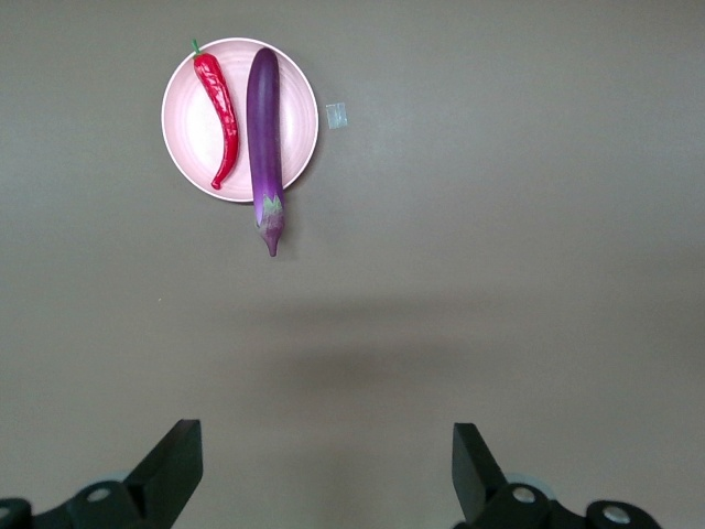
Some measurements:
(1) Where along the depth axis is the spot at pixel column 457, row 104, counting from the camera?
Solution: It's 545mm away.
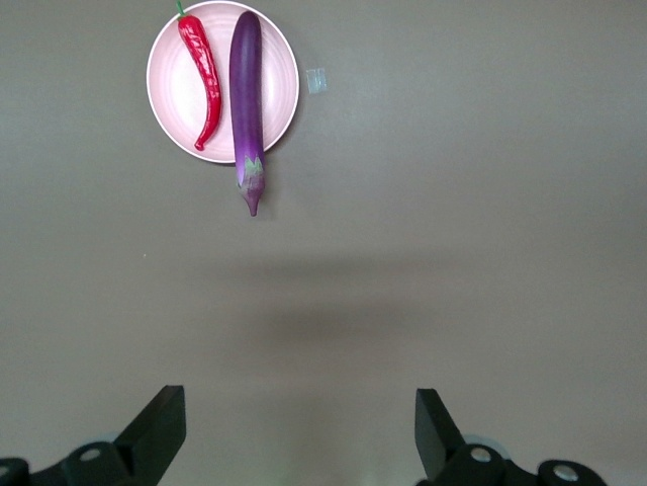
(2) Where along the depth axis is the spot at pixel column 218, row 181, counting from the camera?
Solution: It's 552mm away.
